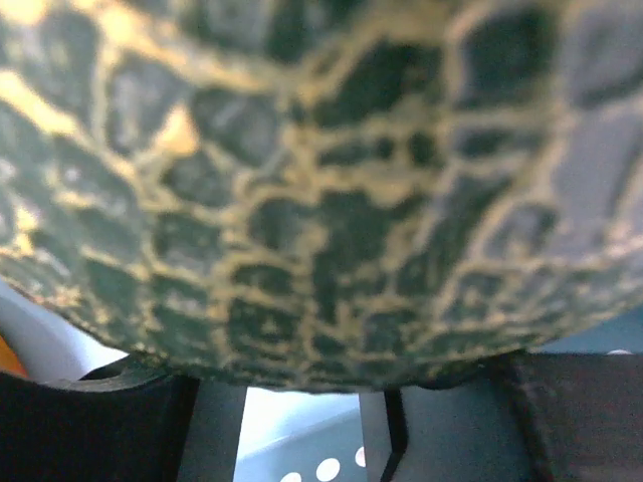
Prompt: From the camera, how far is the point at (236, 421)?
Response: Depth: 115 millimeters.

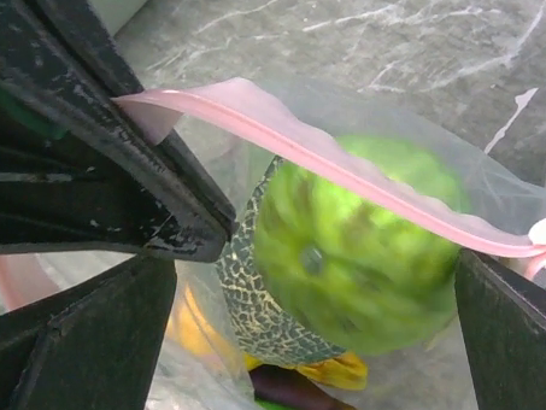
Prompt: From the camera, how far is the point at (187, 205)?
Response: Depth: 124 millimeters.

